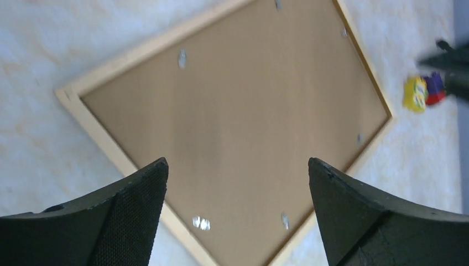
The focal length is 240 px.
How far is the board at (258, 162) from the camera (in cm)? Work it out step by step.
Physical size ≈ 34.4 cm
Edges: (185, 23), (299, 239)
Size in the image = sqrt((299 - 185)^2 + (239 - 23)^2) = 244 px
Depth = focal length * physical size / size in the image = 240 * 34.4 / 244 = 33.8 cm
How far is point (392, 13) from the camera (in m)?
0.481
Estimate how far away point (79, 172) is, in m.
0.242
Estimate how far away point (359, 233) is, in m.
0.088
